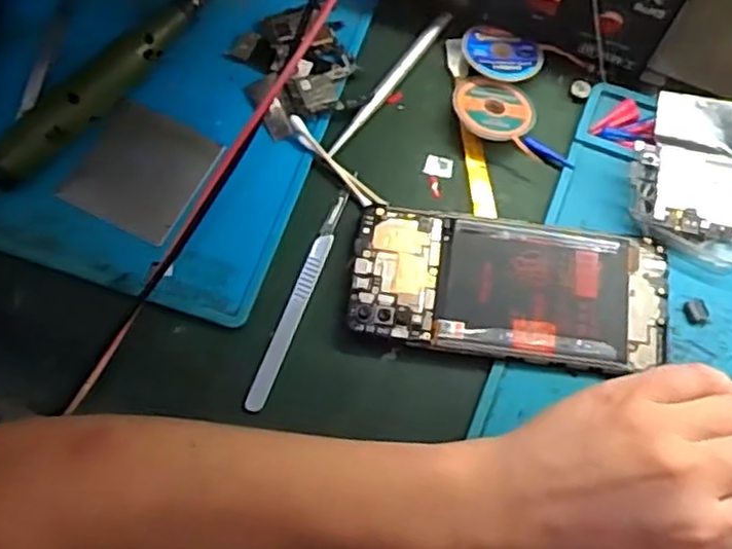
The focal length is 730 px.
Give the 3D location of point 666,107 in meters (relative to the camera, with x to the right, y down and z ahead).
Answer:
(0.155, -0.086, 0.373)

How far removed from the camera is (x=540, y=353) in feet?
1.159

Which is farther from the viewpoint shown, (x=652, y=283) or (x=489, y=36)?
(x=489, y=36)

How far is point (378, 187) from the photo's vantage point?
39.1 cm

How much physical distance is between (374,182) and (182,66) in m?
0.129

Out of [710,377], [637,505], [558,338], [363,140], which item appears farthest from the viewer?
[363,140]

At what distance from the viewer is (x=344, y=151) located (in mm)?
399

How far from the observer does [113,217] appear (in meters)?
0.389

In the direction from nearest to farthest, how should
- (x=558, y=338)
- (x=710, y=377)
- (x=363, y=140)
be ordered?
(x=710, y=377) → (x=558, y=338) → (x=363, y=140)

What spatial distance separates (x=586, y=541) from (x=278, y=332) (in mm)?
172

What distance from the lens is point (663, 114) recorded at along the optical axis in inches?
14.67

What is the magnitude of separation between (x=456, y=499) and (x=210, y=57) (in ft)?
0.909

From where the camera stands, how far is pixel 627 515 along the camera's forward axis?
0.272m

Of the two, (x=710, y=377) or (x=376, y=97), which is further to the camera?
(x=376, y=97)

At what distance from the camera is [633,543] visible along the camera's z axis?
0.272 metres

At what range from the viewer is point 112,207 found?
39.0cm

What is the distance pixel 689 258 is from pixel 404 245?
14.7cm

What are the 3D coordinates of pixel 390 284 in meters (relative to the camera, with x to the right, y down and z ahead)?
(0.012, 0.005, 0.365)

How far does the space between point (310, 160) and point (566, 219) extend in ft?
0.465

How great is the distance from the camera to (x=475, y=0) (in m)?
0.395

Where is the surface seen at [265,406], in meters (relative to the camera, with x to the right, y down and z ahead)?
(-0.049, 0.065, 0.356)

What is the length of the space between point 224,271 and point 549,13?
21.9cm

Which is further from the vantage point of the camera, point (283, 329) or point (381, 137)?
point (381, 137)
